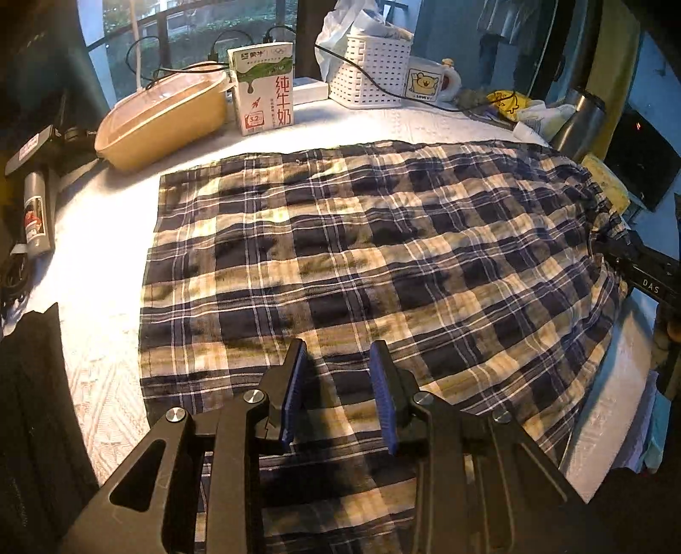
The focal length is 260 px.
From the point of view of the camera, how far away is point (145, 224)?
166 mm

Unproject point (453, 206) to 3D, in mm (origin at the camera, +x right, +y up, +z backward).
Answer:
(87, 56, -175)

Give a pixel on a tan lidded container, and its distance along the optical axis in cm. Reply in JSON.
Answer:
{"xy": [166, 115], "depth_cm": 17.6}

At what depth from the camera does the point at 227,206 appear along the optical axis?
159 mm

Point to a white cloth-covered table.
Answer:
(98,239)

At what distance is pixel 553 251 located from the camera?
0.524 feet

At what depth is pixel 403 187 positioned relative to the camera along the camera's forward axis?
0.18 meters

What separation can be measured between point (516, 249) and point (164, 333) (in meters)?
0.23

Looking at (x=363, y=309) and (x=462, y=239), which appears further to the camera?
(x=462, y=239)

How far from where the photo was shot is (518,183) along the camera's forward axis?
188 millimetres

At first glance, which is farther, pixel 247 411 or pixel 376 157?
pixel 376 157

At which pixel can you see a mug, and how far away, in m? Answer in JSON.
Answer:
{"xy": [430, 81], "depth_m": 0.301}

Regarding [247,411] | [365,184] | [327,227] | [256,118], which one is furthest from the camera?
[256,118]

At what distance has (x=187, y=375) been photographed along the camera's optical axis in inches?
4.20

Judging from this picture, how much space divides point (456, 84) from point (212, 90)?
409 millimetres

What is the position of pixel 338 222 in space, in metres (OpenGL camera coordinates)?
(0.001, 0.036, -0.158)

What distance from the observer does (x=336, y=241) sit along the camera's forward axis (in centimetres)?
15.2

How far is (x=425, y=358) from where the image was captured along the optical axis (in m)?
0.12

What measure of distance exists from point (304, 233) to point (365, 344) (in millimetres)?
73

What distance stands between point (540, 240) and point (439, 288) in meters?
0.12

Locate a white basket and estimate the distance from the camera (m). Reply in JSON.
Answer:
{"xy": [370, 68], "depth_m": 0.259}

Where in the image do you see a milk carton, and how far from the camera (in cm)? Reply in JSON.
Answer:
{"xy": [264, 90], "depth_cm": 21.9}

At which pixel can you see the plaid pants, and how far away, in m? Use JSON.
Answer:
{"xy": [362, 264], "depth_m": 0.145}
